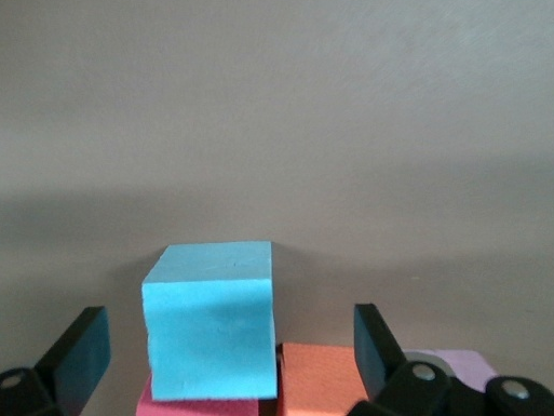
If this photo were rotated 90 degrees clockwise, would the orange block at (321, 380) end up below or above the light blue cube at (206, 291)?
below
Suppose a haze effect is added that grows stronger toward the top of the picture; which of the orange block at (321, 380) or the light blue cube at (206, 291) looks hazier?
the light blue cube
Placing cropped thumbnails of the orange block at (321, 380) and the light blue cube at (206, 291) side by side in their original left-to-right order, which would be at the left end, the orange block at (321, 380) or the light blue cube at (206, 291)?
the light blue cube
